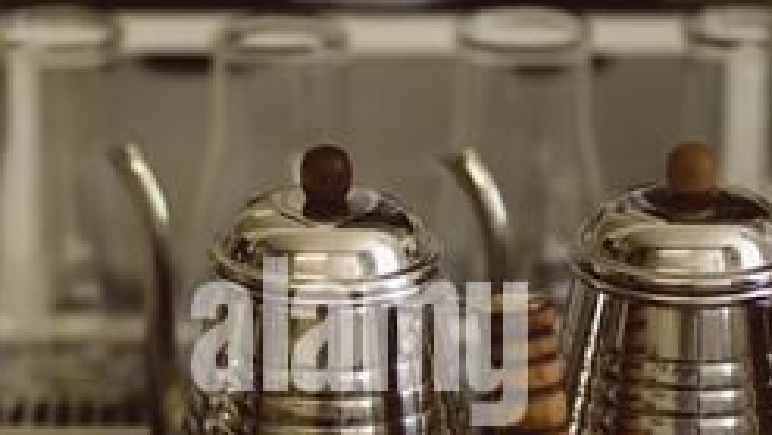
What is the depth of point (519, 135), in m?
1.234
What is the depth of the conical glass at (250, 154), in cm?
121.9
